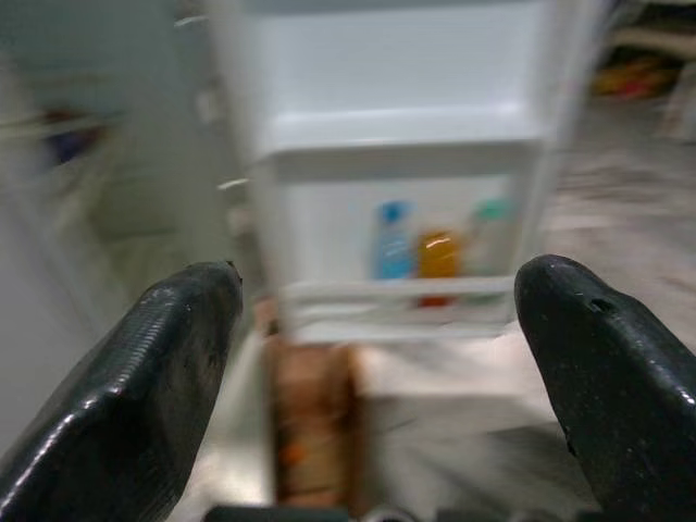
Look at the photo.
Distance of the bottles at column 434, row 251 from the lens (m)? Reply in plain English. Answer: The distance from the camera to the bottles at column 434, row 251 is 0.566 m.
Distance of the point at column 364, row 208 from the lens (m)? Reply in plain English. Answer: The distance from the camera to the point at column 364, row 208 is 0.544 m.
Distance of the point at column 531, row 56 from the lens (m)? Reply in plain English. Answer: The distance from the camera to the point at column 531, row 56 is 0.455 m.
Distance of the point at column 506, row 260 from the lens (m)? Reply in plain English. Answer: The distance from the camera to the point at column 506, row 260 is 0.573 m.
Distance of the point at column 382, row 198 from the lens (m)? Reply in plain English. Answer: The distance from the camera to the point at column 382, row 198 is 0.534 m.
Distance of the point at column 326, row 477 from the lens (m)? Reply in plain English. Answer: The distance from the camera to the point at column 326, row 477 is 0.843 m.
